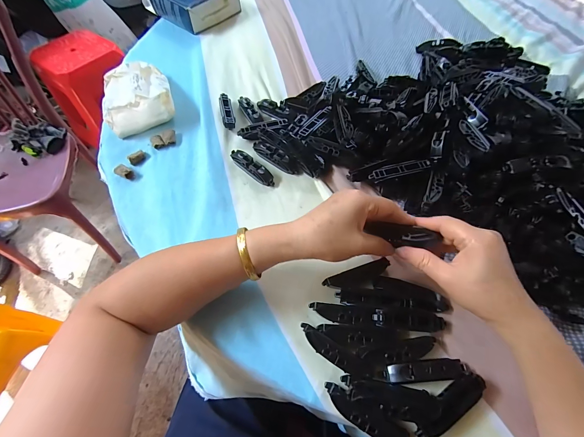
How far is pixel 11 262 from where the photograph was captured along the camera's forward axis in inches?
49.40

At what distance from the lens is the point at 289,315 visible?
0.303 meters

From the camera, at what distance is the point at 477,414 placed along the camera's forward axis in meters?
0.259

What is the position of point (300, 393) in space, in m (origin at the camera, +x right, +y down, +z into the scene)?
(0.008, 0.172, 0.272)

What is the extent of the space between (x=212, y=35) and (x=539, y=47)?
0.692 m

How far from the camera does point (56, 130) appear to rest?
0.993 metres

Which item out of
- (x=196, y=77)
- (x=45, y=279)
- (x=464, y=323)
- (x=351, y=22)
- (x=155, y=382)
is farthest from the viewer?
(x=45, y=279)

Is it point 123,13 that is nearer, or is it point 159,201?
point 159,201

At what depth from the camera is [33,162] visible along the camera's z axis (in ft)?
3.281

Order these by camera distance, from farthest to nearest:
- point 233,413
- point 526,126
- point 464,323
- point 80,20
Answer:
1. point 80,20
2. point 233,413
3. point 526,126
4. point 464,323

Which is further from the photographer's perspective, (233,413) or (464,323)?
(233,413)

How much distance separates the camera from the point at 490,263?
0.766ft

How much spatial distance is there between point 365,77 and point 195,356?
532 millimetres

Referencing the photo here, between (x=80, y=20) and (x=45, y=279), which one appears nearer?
(x=45, y=279)

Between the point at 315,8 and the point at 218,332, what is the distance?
740 millimetres

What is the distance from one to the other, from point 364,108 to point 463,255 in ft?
0.853

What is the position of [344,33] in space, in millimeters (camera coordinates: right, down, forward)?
(115, -402, 603)

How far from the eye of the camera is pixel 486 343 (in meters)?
0.282

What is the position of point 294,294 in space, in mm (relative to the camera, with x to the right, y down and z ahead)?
(2, 86, 311)

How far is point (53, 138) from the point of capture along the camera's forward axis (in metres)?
0.977

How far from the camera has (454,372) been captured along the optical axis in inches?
10.46

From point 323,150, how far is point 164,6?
52.7 cm

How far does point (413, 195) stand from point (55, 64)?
59.67 inches
